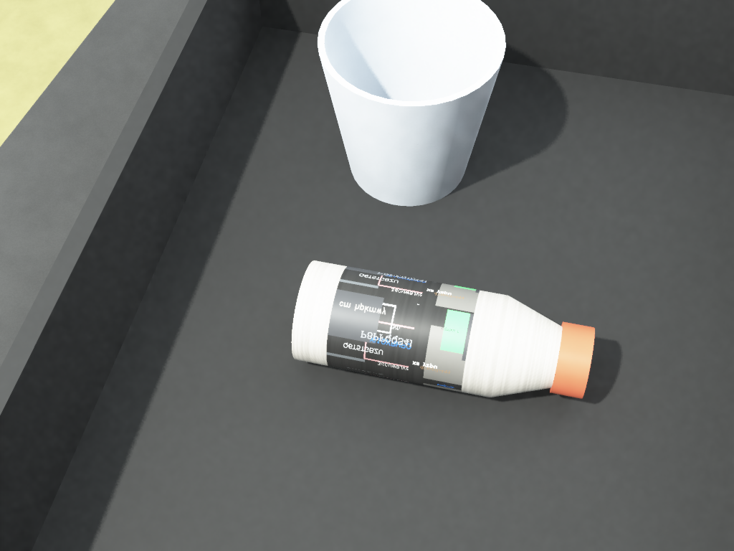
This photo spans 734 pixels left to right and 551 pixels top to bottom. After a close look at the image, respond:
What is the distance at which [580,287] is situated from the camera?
0.48 meters

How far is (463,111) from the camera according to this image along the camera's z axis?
1.470ft

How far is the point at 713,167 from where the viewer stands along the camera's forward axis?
51.9 centimetres

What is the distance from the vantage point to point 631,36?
1.748ft

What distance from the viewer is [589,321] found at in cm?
46.5

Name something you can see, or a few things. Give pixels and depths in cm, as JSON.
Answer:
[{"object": "bottle", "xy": [435, 334], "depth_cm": 41.4}]

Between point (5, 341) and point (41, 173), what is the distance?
10.2cm

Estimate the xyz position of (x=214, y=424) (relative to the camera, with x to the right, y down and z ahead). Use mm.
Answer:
(-65, 63, 436)

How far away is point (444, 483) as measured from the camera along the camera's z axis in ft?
1.37

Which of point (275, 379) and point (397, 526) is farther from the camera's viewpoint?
point (275, 379)

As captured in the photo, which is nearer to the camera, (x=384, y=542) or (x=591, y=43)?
(x=384, y=542)

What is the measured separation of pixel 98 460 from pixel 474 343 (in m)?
0.16

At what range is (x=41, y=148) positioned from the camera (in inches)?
21.13

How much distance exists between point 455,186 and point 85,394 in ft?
0.67

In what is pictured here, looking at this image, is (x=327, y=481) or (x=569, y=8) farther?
(x=569, y=8)

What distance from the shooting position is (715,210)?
19.76 inches

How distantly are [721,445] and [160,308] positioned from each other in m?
0.25

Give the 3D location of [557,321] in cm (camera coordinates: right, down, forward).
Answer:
(8.6, 2.1, 46.5)
